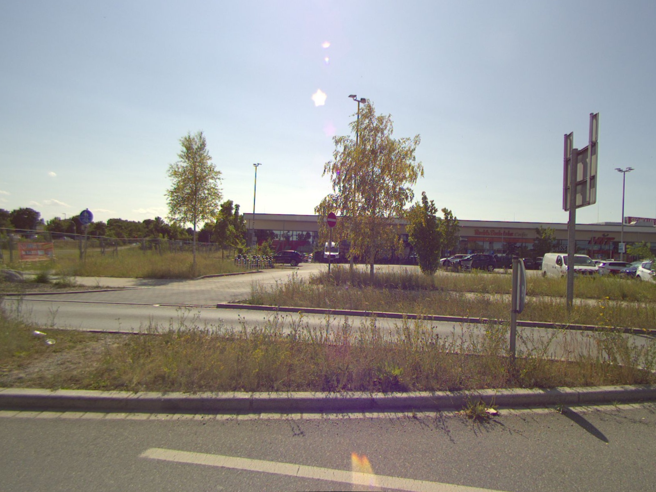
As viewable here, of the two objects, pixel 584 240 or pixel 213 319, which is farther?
pixel 584 240

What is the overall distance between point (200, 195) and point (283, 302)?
11.1m

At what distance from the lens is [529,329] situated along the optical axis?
7.91 metres

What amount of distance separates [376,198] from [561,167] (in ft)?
24.1

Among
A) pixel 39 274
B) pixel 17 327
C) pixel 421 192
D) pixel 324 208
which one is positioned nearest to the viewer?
pixel 17 327

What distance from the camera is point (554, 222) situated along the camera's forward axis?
187ft

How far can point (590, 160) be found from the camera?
9.26 meters

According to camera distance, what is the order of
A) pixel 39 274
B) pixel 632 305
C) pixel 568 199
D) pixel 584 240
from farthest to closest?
pixel 584 240, pixel 39 274, pixel 568 199, pixel 632 305

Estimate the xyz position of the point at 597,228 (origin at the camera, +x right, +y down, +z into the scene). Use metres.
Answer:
(41.85, -2.62, 60.93)

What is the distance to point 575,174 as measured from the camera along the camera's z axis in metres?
10.2

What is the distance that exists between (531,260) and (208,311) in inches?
1957

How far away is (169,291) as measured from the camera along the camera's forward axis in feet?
40.0

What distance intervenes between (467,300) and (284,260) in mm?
32459

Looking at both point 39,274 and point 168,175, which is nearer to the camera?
point 39,274

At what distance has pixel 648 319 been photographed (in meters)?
8.69

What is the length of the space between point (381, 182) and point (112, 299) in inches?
488

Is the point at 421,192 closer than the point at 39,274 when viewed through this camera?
No

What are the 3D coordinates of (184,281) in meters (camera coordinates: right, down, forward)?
(-5.16, 1.25, 14.78)

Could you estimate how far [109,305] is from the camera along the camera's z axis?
9.82 metres

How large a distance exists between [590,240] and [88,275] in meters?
67.2

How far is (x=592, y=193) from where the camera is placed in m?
9.21

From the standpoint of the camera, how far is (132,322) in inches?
293

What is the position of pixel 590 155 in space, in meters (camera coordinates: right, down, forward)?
(6.21, -2.06, 9.34)
